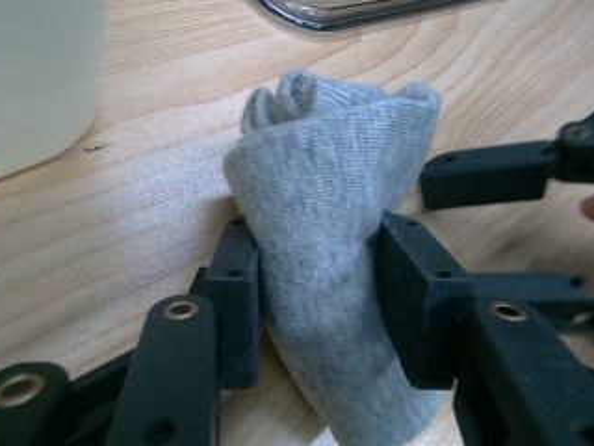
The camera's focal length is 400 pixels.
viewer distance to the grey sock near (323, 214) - 8.3 centimeters
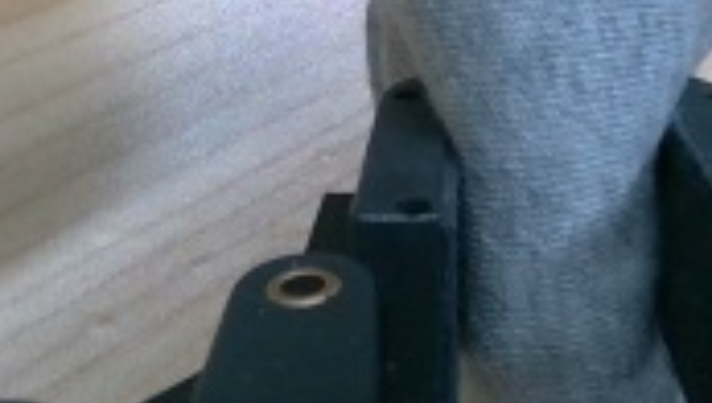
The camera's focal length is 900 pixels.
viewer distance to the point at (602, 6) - 7.8 centimeters
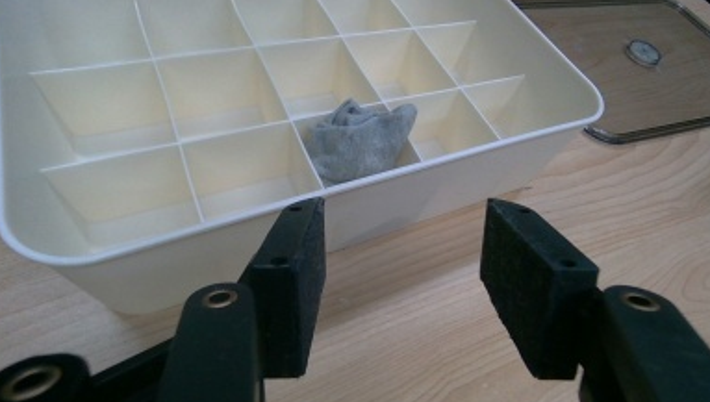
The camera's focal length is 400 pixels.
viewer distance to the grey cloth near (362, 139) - 20.5 centimeters
